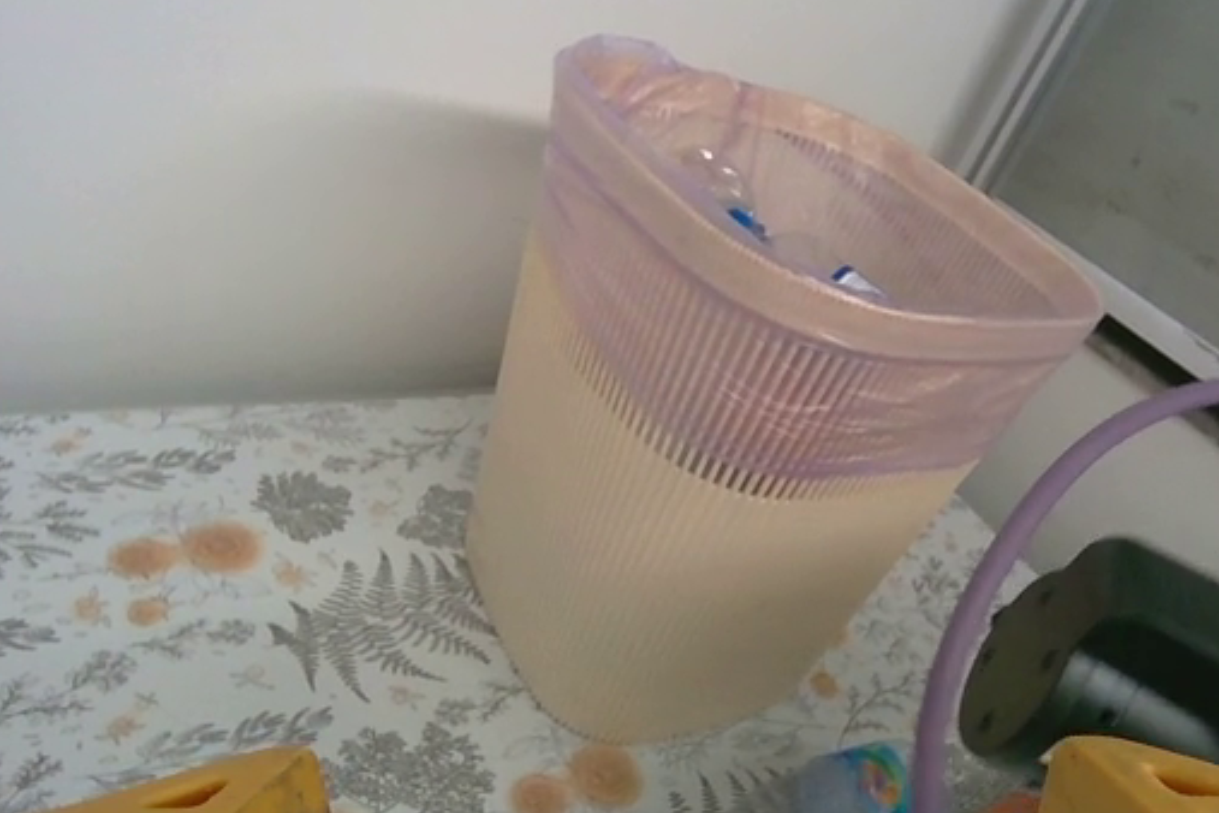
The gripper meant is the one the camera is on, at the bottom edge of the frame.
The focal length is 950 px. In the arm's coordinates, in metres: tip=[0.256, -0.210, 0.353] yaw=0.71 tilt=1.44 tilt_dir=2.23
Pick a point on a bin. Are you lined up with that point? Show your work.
Bin: pixel (700, 556)
Going straight down, the gripper lands: below the picture
Offset right in the picture ≈ 0.078 m
Offset up in the picture ≈ 0.275 m
Picture right, in the arm's axes = (cos(yaw), sin(yaw)) = (cos(0.71), sin(0.71)) = (0.758, 0.652)
Picture up, in the arm's axes = (-sin(yaw), cos(yaw)) = (-0.652, 0.758)
Move = offset right × picture right + offset up × picture up = 0.078 × (0.758, 0.652) + 0.275 × (-0.652, 0.758) = (-0.120, 0.259) m
Target = tip + move = (0.256, -0.210) + (-0.120, 0.259) = (0.136, 0.049) m
Distance to move = √((-0.120)² + 0.259²) = 0.285 m
Lined up (within 0.02 m)? 0.285 ≥ 0.02, so no
